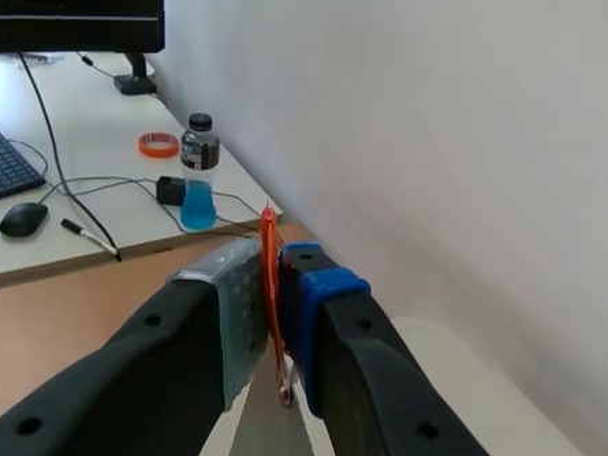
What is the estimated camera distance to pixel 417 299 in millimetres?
872

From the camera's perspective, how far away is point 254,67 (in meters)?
1.151

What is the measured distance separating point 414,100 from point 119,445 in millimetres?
764

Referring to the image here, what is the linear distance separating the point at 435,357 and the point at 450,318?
0.251 m

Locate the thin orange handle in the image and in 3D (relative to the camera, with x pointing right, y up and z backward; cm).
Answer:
(271, 258), at (-0.7, -0.7, -12.1)

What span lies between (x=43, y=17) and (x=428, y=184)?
0.930m

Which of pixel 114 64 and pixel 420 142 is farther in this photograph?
pixel 114 64

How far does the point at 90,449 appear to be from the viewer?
0.219 feet

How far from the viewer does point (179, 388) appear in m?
0.089

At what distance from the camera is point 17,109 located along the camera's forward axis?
1.330 m

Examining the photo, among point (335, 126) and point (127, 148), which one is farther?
point (127, 148)

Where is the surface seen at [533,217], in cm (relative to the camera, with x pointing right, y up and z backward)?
(28.5, 1.3, -65.3)

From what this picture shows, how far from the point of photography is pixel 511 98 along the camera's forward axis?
64.4 cm

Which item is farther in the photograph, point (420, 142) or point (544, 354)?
point (420, 142)

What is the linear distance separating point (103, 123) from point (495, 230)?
3.340 feet

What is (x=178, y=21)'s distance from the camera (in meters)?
1.438

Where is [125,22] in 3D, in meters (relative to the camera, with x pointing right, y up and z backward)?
(-0.415, 0.478, -1.273)

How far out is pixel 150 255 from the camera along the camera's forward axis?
0.990 metres
